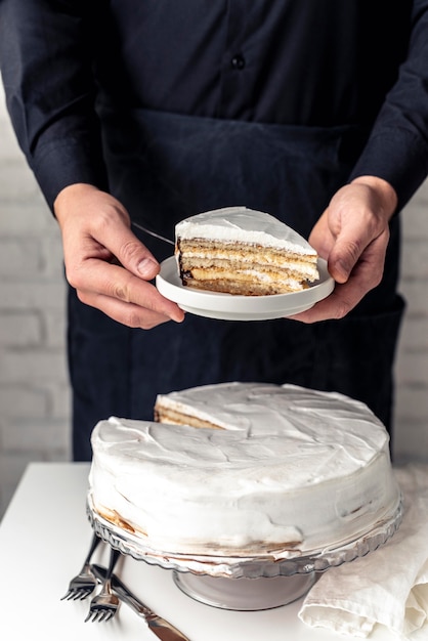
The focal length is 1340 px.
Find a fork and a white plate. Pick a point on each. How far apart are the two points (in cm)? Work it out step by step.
Fork: at (105, 595), depth ≈ 123.7 cm
White plate: at (240, 303), depth ≈ 124.8 cm
Gap in the image plane ≈ 29.6 cm
Depth gap = 124.8 - 123.7 = 1.1 cm
Total distance = sqrt(gap in the image plane^2 + depth gap^2) = sqrt(29.6^2 + 1.1^2) = 29.6 cm
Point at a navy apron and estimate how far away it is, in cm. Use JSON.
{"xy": [213, 347], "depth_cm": 162.1}
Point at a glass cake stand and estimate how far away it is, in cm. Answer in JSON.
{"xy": [247, 570], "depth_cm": 117.0}
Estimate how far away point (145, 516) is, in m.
1.21
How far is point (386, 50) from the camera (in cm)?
160.3
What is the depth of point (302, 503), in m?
1.20
